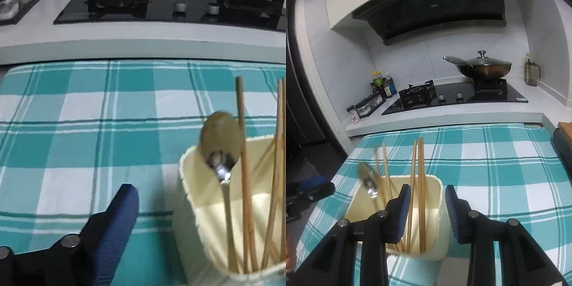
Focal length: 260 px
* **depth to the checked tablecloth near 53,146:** 40 cm
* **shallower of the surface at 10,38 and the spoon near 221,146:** the spoon near 221,146
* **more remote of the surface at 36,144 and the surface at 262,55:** the surface at 262,55
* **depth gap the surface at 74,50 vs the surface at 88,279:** 46 cm
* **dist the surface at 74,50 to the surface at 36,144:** 24 cm
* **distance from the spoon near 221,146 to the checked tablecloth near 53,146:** 28 cm
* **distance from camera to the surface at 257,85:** 51 cm
